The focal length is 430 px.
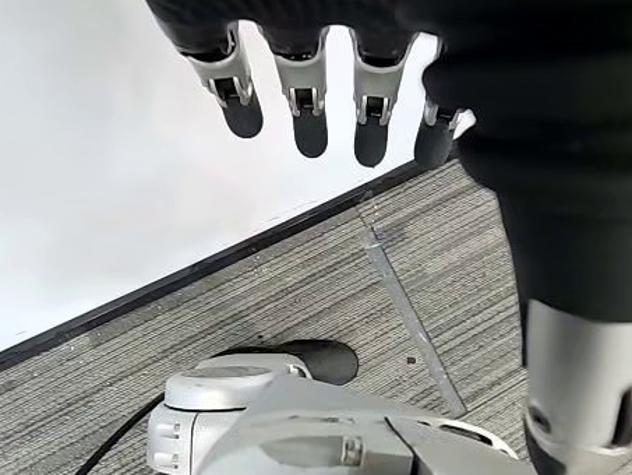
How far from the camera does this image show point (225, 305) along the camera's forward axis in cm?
60.8

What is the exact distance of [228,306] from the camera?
1.996 ft

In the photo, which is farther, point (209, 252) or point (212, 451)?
point (209, 252)

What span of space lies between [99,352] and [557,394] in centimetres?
62.6

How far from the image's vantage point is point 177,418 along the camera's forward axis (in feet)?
1.020

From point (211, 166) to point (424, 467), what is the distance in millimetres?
420

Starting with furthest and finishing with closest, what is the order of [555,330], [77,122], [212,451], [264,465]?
[77,122] → [212,451] → [264,465] → [555,330]

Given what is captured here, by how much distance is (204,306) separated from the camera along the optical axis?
606 millimetres

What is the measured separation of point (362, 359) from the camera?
1.987 feet

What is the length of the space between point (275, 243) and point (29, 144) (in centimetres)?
31.9

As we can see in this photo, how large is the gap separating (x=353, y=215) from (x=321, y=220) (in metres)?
0.048

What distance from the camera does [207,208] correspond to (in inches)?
20.95

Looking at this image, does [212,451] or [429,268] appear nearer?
[212,451]

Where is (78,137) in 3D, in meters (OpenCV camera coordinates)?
(-0.203, -0.085, 0.389)

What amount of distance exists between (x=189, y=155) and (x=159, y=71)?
0.093 metres

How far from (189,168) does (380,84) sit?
340mm

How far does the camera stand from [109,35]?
13.37 inches

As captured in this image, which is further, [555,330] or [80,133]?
[80,133]

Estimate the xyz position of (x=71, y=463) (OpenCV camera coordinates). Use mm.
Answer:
(-317, 293, 562)

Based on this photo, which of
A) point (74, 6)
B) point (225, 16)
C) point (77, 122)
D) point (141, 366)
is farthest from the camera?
point (141, 366)

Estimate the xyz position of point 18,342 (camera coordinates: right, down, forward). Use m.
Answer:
(-0.395, 0.141, 0.590)

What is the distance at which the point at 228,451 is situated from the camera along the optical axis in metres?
0.136

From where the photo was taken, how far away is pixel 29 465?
1.835ft
